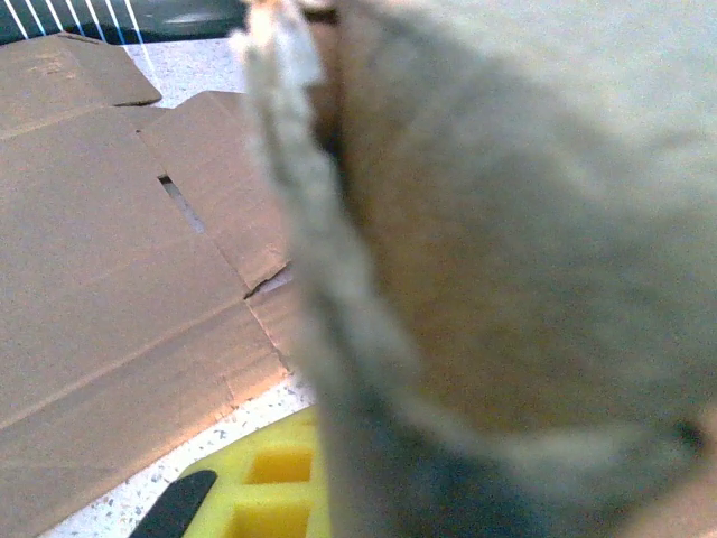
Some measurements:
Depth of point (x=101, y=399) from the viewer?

Looks like 18.3 cm.

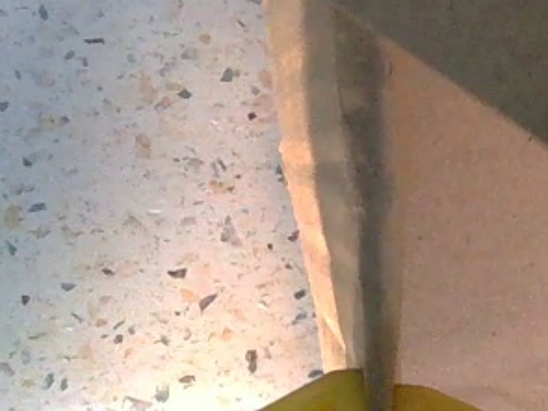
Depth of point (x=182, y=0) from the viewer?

Looks like 13.3 cm.

